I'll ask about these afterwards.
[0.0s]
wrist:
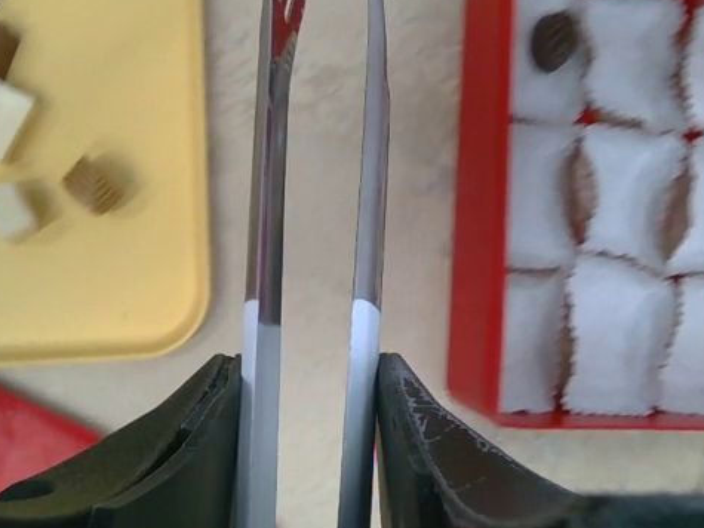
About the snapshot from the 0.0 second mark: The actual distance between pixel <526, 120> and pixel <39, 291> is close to 279 mm.
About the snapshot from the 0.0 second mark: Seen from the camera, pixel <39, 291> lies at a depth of 321 mm.
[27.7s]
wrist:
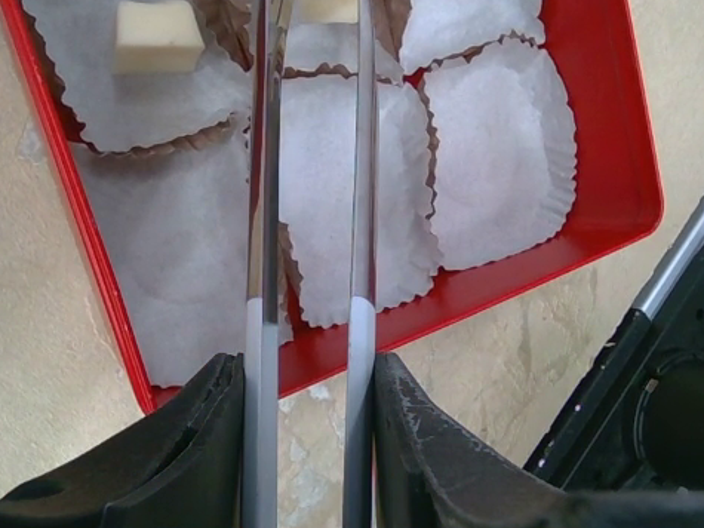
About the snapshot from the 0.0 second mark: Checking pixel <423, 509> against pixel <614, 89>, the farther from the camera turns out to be pixel <614, 89>.
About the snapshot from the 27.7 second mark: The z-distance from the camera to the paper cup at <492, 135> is 269 mm.
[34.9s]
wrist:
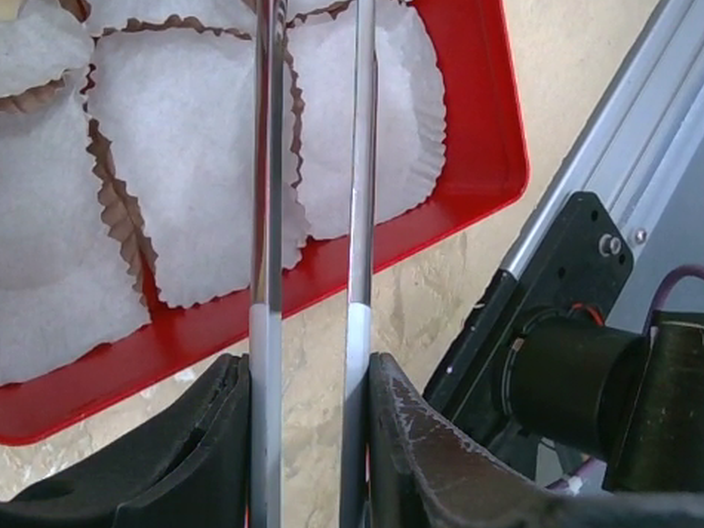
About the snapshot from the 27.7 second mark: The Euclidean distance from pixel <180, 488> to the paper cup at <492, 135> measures 225 mm.
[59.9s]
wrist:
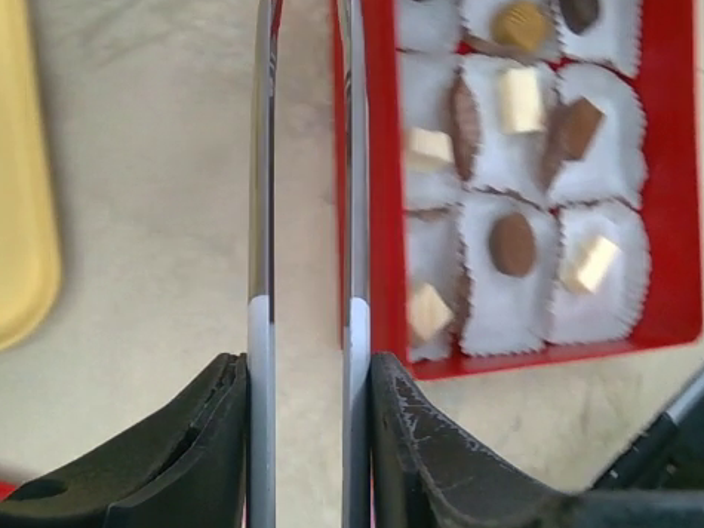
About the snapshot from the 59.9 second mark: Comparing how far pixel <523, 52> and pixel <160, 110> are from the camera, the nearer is pixel <160, 110>.
